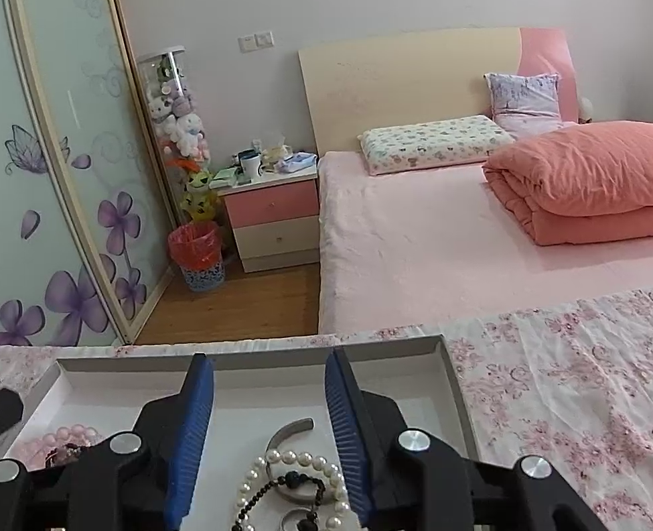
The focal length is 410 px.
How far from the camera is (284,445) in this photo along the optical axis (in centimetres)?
25.0

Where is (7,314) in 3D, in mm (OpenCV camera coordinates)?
(-963, 156, 981)

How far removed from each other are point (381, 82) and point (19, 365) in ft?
6.386

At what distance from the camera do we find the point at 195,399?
0.310 ft

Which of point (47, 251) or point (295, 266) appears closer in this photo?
point (47, 251)

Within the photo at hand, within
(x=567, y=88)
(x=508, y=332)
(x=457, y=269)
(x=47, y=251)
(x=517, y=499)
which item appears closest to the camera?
(x=517, y=499)

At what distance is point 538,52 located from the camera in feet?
5.848

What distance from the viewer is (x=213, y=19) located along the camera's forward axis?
180.0 centimetres

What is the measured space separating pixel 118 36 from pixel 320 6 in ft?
3.521

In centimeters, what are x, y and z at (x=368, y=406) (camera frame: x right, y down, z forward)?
(1.1, 3.3, 9.4)

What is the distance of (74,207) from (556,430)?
5.262 ft

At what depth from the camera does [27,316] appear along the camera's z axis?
1070 millimetres

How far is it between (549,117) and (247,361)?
205.7 cm

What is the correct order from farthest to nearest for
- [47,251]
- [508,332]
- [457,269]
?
[47,251]
[457,269]
[508,332]

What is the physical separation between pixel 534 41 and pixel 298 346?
2242 millimetres

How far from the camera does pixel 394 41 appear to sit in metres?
1.816

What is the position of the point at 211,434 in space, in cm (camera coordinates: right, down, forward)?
(-7.7, 11.9, 26.5)

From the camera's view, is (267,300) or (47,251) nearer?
(47,251)

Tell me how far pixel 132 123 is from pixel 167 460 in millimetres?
2186

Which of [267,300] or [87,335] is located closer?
[87,335]

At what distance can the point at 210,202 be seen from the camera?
2.016 meters

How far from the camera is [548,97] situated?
1773 mm

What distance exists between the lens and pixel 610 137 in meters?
0.962
